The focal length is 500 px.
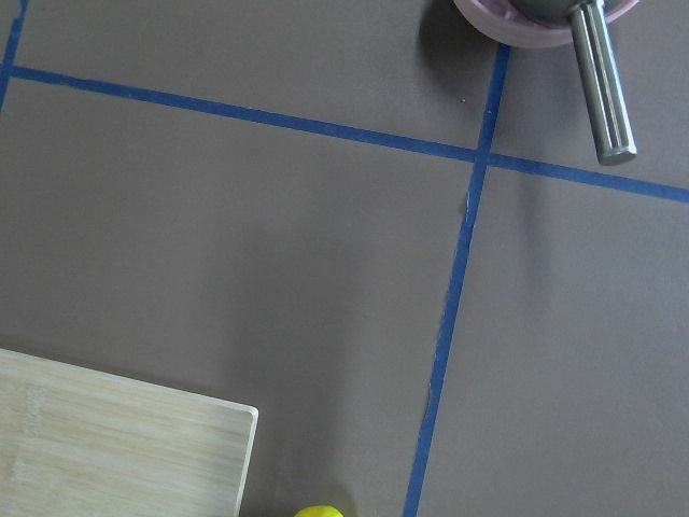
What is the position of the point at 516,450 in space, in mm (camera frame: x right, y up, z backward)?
(130, -148, -380)

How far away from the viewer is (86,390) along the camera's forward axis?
390mm

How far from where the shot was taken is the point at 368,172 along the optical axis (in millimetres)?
401

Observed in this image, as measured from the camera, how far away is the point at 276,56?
0.412 metres

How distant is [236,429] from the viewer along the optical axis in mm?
386

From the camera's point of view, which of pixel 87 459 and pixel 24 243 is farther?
pixel 24 243

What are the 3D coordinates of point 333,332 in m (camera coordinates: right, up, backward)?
(-0.010, -0.060, -0.395)

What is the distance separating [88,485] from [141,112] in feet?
0.987

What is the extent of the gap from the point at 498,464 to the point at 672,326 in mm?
169

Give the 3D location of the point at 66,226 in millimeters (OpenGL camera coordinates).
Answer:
(-232, 25, -413)

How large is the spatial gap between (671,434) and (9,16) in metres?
0.640

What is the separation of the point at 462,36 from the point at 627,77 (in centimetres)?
13.4

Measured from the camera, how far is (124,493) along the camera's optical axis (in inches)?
15.16

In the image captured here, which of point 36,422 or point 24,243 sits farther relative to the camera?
point 24,243

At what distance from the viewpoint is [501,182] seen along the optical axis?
39.4cm

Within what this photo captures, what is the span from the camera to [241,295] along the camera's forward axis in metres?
0.401

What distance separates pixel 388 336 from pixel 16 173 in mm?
339

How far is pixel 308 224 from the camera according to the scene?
0.401m

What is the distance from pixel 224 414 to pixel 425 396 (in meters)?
0.157

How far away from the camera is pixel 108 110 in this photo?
1.370ft
